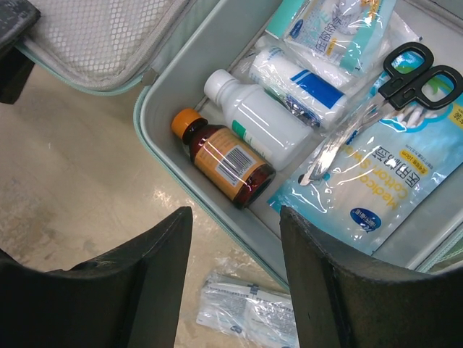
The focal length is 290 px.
[INFO] lateral correction for the white bottle seen at column 261, row 121: Right
[INFO] the white bottle seen at column 261, row 121 distance along gripper axis: 9.9cm
[INFO] the brown bottle seen at column 227, row 161 observed depth: 23.0cm
